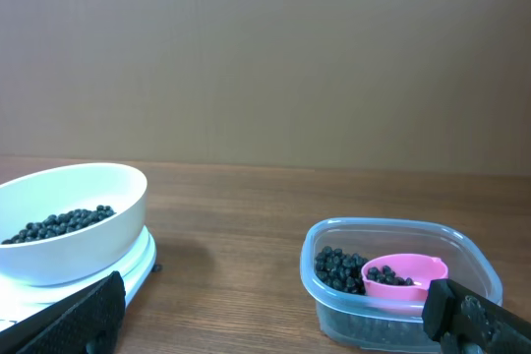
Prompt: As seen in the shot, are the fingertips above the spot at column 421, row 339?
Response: Yes

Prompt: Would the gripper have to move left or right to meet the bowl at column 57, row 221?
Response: Left

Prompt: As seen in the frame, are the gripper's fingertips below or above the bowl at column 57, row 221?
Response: Below

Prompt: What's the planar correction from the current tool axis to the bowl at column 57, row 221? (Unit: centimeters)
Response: Left by 24.8 centimeters, down by 12.0 centimeters

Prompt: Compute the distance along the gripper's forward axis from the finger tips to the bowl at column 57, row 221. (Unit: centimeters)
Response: 22.5 centimeters

